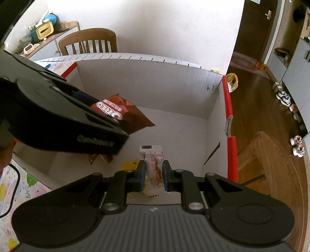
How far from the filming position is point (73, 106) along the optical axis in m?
0.08

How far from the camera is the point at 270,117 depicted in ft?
4.08

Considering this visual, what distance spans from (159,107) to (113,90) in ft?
0.33

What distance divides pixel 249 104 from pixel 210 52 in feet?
2.73

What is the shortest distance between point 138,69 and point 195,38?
35.73 inches

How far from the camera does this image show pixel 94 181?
0.249ft

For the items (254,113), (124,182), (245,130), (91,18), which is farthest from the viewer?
(254,113)

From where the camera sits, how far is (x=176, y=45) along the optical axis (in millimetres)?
951

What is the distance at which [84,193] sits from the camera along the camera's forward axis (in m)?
0.06

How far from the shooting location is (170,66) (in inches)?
8.32

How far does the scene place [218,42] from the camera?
0.84 m

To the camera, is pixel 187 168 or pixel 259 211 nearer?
pixel 259 211

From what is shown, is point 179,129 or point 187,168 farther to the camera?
point 179,129

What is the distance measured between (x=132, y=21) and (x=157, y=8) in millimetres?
217

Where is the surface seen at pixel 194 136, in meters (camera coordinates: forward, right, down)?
(0.254, 0.074, 0.012)

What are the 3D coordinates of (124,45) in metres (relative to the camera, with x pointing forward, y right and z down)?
(1.035, -0.237, -0.692)

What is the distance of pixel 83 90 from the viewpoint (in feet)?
0.94
